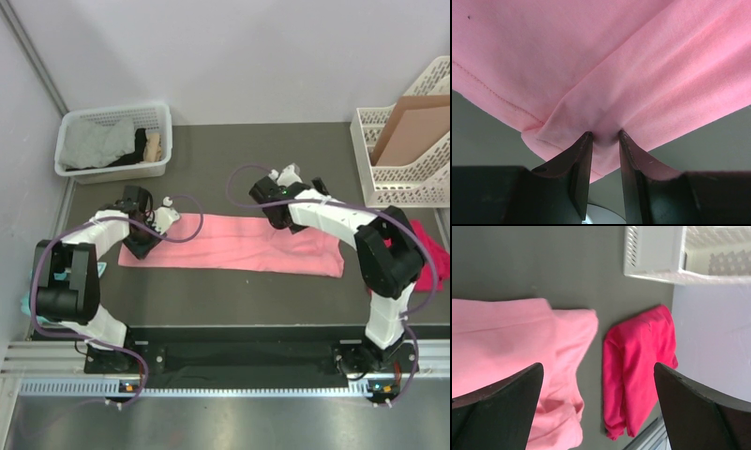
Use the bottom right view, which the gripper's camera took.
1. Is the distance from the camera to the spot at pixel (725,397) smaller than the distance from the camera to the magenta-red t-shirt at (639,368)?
yes
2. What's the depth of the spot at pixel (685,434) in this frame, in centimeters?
It's 9.4 cm away.
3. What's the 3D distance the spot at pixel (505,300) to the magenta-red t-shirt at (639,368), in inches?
Looks like 8.3 in.
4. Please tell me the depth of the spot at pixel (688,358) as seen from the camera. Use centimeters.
49.5 cm from the camera.
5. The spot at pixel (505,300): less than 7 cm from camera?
no
